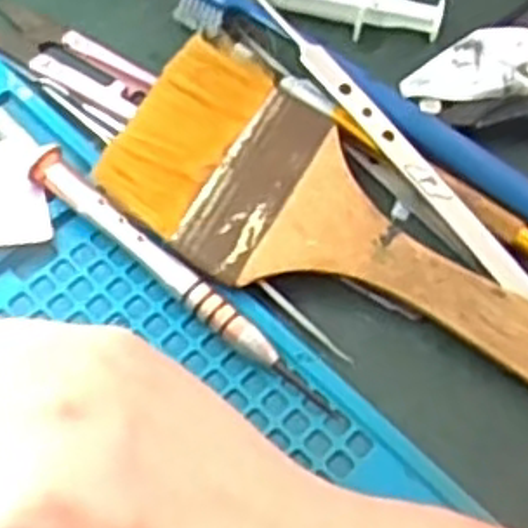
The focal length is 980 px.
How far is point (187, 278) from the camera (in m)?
0.277
